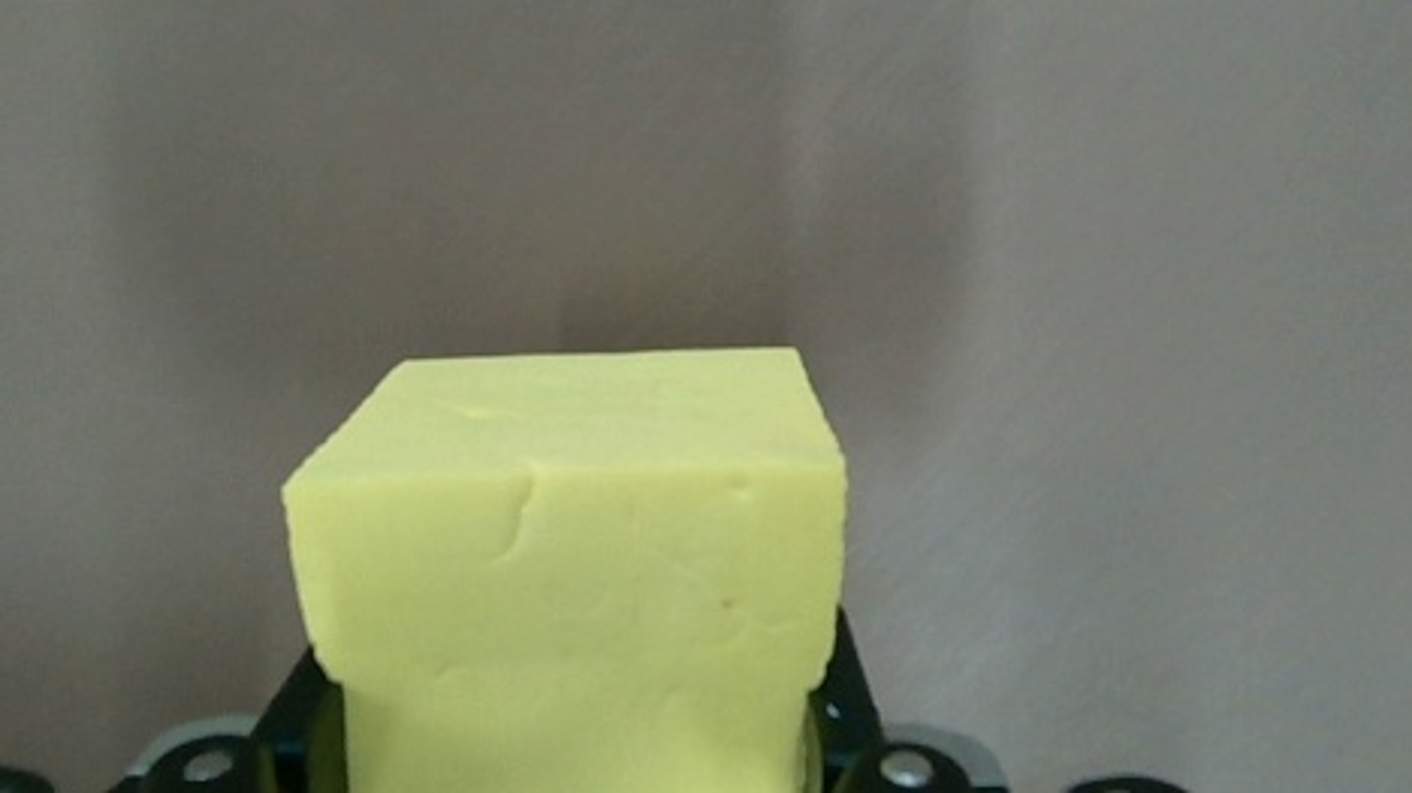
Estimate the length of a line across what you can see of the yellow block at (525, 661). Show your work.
Physical span ≈ 5.8 cm
Endpoints: (323, 664), (827, 657)
Apparent span = √((827 − 323)² + (664 − 657)²) = 504 px
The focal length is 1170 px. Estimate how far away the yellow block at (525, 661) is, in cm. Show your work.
Distance from the camera = focal length × physical span ÷ apparent span = 1170 × 5.8 ÷ 504 = 13.5 cm
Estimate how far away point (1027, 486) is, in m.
0.197
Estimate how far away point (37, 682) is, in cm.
21.5
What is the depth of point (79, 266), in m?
0.207
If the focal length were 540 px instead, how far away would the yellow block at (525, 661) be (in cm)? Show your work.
Distance from the camera = focal length × physical span ÷ apparent span = 540 × 5.8 ÷ 504 = 6.2 cm
